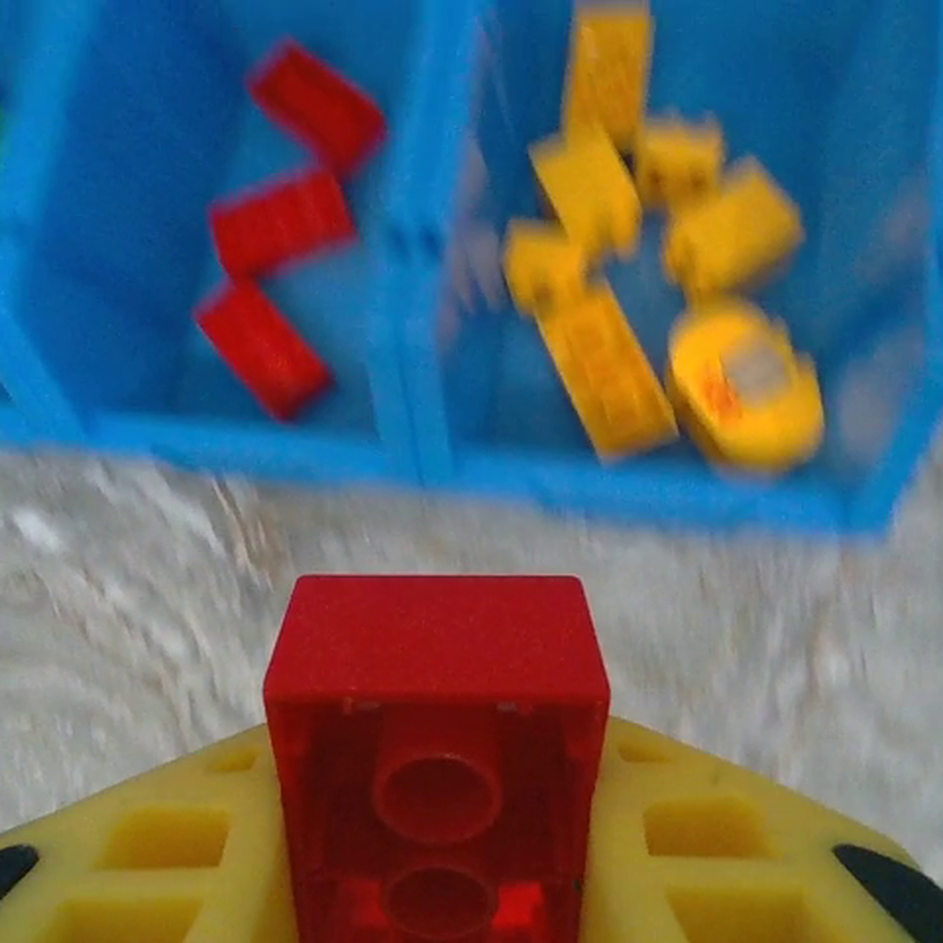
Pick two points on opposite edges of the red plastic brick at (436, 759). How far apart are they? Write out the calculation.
Real size ≈ 2.9 cm
Endpoints: (276, 759), (598, 759)
Size in the image = 598 − 276 = 322 px
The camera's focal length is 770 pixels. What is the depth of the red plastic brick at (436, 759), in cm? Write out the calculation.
Distance from the camera = focal length × real size ÷ size in the image = 770 × 2.9 ÷ 322 = 6.9 cm
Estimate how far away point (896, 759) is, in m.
0.27
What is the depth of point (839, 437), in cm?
25.3
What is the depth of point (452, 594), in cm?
7.8
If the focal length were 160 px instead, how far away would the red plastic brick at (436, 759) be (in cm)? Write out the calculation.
Distance from the camera = focal length × real size ÷ size in the image = 160 × 2.9 ÷ 322 = 1.4 cm
